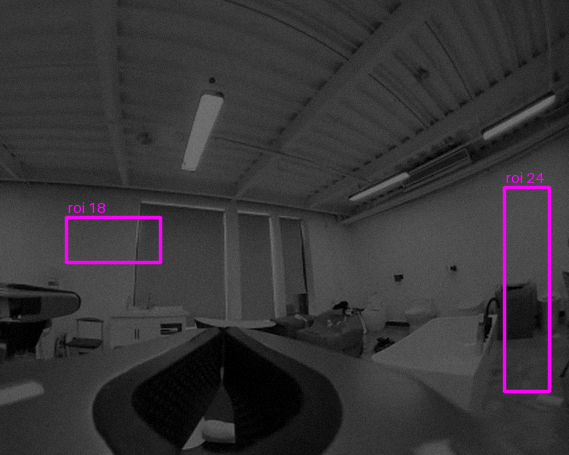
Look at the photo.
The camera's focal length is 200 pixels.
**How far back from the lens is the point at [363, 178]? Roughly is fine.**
3.3 meters

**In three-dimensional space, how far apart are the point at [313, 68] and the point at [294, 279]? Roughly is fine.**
3.5 meters

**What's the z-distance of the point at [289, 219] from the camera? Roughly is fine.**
4.3 meters

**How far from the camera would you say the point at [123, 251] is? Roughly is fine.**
2.3 meters

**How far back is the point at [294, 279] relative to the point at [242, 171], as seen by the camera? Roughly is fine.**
1.0 meters

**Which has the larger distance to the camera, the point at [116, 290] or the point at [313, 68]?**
the point at [116, 290]

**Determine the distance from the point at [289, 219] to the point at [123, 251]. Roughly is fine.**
3.2 meters

